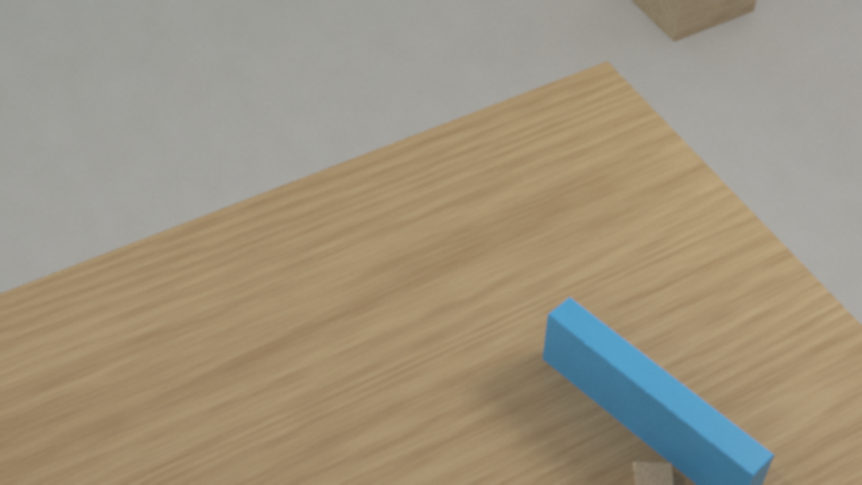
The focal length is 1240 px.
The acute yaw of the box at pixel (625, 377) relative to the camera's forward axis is 44 deg.
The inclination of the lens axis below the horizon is 49 deg.
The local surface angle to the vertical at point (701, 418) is 90 deg.
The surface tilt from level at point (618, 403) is 90 deg.
